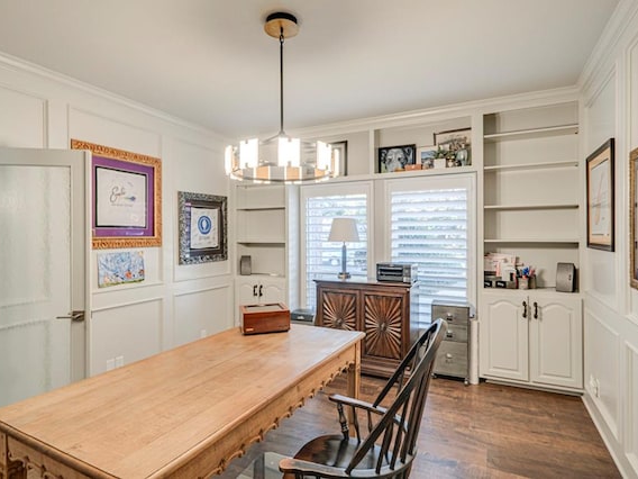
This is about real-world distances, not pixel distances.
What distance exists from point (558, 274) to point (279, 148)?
9.20 feet

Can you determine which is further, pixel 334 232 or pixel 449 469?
pixel 334 232

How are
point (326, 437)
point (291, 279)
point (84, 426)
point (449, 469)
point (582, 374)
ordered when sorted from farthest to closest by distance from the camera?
point (291, 279) → point (582, 374) → point (449, 469) → point (326, 437) → point (84, 426)

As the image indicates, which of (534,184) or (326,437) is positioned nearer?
(326,437)

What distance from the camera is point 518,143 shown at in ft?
12.2

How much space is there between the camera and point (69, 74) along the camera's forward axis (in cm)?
293

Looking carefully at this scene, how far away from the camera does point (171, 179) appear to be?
4.01 meters

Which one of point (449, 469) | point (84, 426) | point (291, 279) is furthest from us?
point (291, 279)

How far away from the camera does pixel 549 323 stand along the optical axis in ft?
11.0

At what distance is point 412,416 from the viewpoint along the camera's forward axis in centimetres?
140

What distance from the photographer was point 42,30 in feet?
7.57

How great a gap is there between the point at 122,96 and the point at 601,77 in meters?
3.78

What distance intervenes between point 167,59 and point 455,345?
341 centimetres

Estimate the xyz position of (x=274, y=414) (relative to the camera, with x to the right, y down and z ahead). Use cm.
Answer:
(-18, 70, 154)

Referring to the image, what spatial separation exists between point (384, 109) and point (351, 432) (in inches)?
115

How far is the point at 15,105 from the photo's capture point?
8.88 ft

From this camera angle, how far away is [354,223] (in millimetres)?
3932

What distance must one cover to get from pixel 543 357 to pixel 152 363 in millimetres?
3203

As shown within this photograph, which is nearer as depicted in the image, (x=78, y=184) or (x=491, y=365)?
(x=78, y=184)

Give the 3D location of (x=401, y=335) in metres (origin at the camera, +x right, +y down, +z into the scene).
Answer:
(0.78, 0.91, 3.65)

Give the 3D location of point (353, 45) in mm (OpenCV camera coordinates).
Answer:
(224, -1273, 2531)

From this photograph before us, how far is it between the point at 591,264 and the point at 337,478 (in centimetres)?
282

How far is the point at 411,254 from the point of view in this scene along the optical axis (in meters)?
4.01
